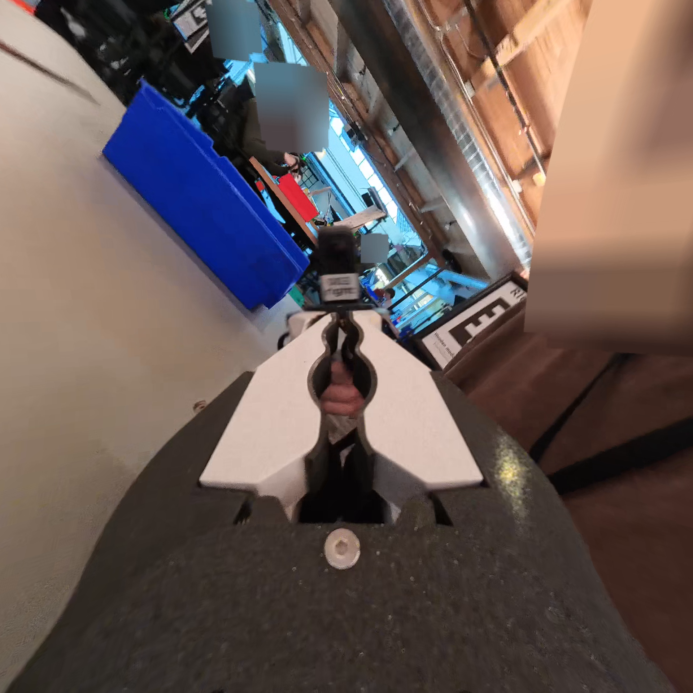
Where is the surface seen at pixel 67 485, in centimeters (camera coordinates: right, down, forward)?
(-12.9, 6.4, 13.4)

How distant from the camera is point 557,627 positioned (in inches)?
1.64

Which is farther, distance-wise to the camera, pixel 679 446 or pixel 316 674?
pixel 679 446

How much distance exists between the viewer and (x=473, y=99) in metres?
3.447

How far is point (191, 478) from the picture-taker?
6.4 cm

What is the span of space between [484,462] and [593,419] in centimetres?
26.6

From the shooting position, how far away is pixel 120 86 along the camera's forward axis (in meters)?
2.549

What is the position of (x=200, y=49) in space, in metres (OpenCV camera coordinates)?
(-1.263, -2.560, 2.510)

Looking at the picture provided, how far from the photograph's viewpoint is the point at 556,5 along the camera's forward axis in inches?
83.71

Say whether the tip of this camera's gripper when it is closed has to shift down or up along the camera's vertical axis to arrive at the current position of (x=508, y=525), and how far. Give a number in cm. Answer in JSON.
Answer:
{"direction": "down", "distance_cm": 4.9}

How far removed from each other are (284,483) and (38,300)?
0.217m

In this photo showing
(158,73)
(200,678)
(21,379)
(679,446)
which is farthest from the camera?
(158,73)

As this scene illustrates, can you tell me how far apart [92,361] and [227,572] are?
7.82 inches

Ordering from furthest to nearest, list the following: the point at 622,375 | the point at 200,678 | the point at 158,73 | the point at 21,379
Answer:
the point at 158,73 → the point at 622,375 → the point at 21,379 → the point at 200,678

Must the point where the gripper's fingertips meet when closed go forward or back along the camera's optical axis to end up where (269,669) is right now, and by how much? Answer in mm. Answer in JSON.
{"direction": "back", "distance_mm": 115}

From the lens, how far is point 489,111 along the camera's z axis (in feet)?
11.430

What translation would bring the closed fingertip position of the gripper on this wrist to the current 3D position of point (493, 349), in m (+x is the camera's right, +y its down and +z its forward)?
(0.188, 0.019, 0.219)

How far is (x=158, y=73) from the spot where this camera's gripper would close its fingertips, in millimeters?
3787

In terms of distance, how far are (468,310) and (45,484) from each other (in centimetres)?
77.9

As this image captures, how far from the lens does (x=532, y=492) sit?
0.062 m

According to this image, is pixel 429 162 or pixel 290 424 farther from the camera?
pixel 429 162

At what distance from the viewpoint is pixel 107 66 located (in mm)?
2469

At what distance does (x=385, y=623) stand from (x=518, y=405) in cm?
31.5

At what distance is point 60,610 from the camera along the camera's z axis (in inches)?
4.31

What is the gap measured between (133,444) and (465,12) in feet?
15.199

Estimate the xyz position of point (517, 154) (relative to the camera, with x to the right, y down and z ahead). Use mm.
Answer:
(2140, -2407, 3641)

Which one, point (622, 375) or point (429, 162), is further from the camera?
point (429, 162)
